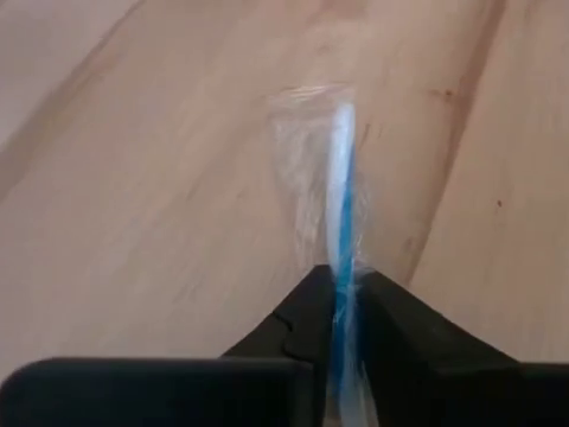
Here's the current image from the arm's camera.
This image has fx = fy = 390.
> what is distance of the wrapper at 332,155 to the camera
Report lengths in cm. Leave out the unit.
11.4
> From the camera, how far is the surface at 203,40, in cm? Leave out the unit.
13.0
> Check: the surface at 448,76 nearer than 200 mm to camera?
yes
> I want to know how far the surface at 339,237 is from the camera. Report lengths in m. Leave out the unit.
0.104
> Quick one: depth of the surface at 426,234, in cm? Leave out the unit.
10.4
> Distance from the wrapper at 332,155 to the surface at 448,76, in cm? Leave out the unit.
5.0
